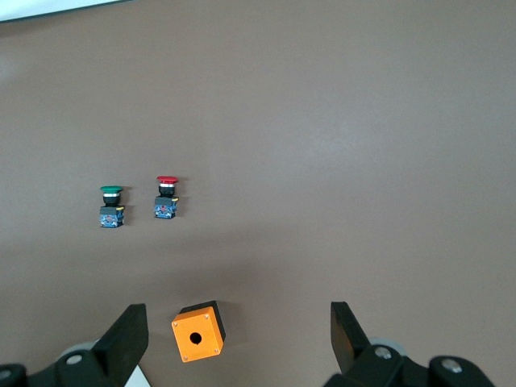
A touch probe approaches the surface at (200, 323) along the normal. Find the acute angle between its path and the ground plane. Around 88°.
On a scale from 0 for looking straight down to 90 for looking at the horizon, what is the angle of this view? Around 5°.
